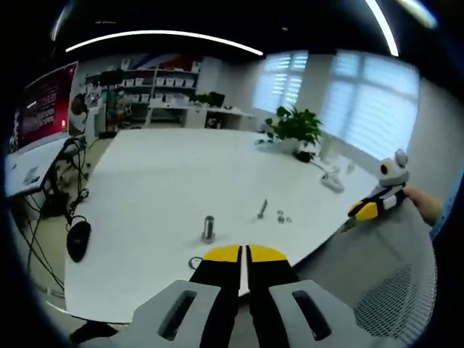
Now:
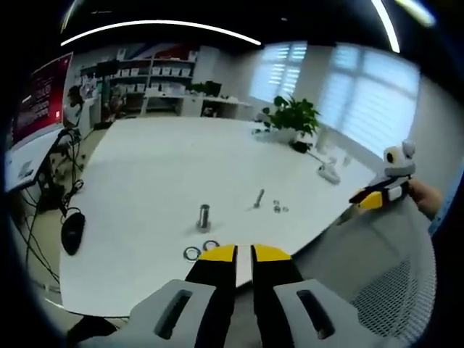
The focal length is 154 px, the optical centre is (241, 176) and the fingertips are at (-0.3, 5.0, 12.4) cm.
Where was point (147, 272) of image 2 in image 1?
[151, 281]
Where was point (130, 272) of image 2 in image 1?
[134, 279]
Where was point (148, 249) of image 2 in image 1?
[152, 259]
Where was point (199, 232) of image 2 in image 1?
[203, 243]
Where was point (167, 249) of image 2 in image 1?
[172, 259]
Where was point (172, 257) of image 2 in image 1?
[176, 265]
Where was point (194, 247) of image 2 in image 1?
[198, 257]
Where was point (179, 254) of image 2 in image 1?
[184, 263]
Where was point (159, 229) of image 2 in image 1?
[164, 239]
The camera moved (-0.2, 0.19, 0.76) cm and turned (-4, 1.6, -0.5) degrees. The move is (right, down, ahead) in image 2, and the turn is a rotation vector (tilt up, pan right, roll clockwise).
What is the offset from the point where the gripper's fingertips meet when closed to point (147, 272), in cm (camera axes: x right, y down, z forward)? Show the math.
Match in image 1: (151, 281)
Lens distortion: too large to triangulate
Estimated depth ≈ 20.0 cm
Right of the camera ≈ -17.2 cm
Down from the camera ≈ 17.6 cm
From the fingertips = (right, down, depth) - fingertips = (-17.2, 17.6, 20.0) - (-0.3, 5.0, 12.4) = (-16.9, 12.6, 7.6) cm
Would closing now pinch that exact spot? no
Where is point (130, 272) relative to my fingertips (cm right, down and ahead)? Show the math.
Match in image 1: (134, 279)
Lens distortion: too large to triangulate
Estimated depth ≈ 18.5 cm
Right of the camera ≈ -20.6 cm
Down from the camera ≈ 17.6 cm
From the fingertips = (right, down, depth) - fingertips = (-20.6, 17.6, 18.5) - (-0.3, 5.0, 12.4) = (-20.3, 12.6, 6.1) cm
Would closing now pinch that exact spot? no
